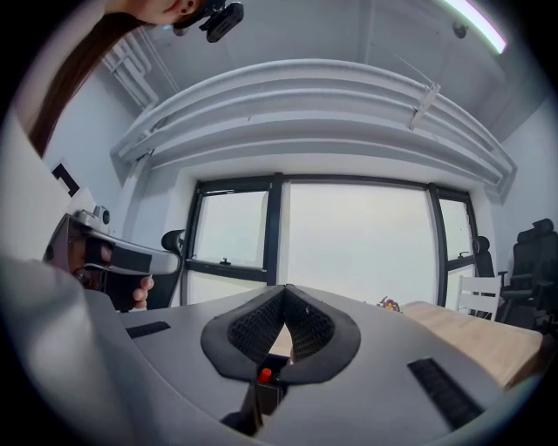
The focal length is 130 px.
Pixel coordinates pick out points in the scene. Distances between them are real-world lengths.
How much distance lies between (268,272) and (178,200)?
42.22 inches

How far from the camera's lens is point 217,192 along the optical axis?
4.097 feet

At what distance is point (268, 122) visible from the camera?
2.829 ft

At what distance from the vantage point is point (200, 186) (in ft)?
4.181

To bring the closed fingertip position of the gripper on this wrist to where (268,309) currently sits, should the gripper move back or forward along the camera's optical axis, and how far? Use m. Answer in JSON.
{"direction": "back", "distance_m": 0.025}

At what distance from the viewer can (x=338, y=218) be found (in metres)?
1.092

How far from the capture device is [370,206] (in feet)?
3.538

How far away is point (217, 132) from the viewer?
923 mm

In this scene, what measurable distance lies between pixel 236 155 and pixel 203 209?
0.697m

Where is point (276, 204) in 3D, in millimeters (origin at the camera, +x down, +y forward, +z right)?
(-149, 1080, -77)

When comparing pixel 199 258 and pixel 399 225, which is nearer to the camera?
pixel 399 225

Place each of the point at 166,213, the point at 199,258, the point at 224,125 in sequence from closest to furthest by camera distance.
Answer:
1. the point at 224,125
2. the point at 166,213
3. the point at 199,258

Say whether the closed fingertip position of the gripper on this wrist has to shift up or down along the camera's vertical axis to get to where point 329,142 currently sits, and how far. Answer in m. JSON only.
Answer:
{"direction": "up", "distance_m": 0.666}

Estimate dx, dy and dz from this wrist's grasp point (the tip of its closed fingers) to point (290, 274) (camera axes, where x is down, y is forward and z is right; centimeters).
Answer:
(38.0, 92.9, 4.5)

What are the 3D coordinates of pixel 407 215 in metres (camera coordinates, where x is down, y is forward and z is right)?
(-0.064, 1.005, 1.176)

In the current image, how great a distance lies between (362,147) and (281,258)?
109.8 centimetres

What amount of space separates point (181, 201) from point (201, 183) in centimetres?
31.6

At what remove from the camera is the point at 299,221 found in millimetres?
1127

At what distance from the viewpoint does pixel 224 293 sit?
1.020m

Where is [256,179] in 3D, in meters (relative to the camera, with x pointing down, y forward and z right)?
(-0.403, 1.199, -0.278)

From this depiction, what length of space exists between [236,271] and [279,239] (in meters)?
0.453

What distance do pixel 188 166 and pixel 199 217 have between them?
0.522 meters

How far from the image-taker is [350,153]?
2.777 feet

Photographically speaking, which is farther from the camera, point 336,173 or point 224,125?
point 336,173

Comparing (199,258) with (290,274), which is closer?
(290,274)

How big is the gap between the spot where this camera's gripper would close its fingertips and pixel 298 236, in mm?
1003

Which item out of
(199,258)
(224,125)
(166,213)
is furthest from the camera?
(199,258)
